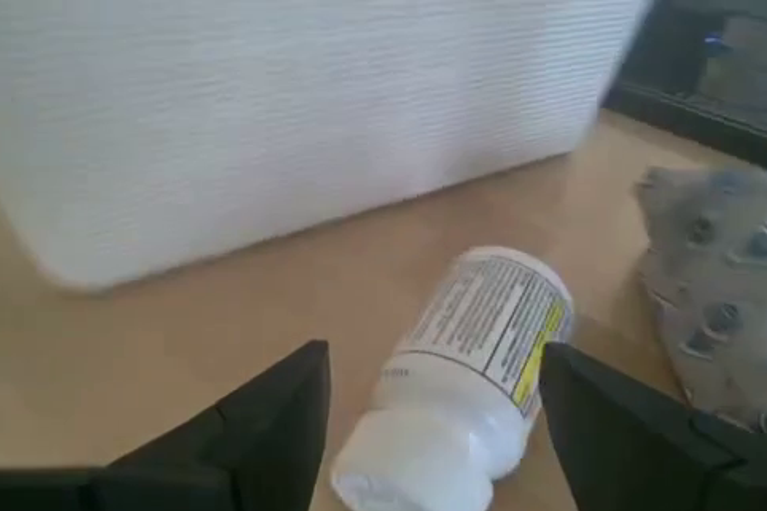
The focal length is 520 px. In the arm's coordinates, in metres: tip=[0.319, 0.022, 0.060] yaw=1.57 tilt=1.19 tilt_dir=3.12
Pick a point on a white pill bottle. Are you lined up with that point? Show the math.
White pill bottle: pixel (465, 382)
Where the gripper would land, going straight down: (427, 447)
Error right in the image ~ 0.010 m
Error up in the image ~ 0.017 m
Image right, in the arm's axes = (cos(yaw), sin(yaw)) = (cos(1.57), sin(1.57)) = (0.001, 1.000)
Image up, in the arm's axes = (-sin(yaw), cos(yaw)) = (-1.000, 0.001)
Move = error right * image right + error up * image up = 0.010 * (0.001, 1.000) + 0.017 * (-1.000, 0.001) = (-0.017, 0.010) m
New position = tip + move = (0.319, 0.022) + (-0.017, 0.010) = (0.302, 0.032) m
Length of the move = sqrt((-0.017)**2 + 0.010**2) = 0.01972 m
Lined up (within 0.02 m)? 0.01972 < 0.02, so yes
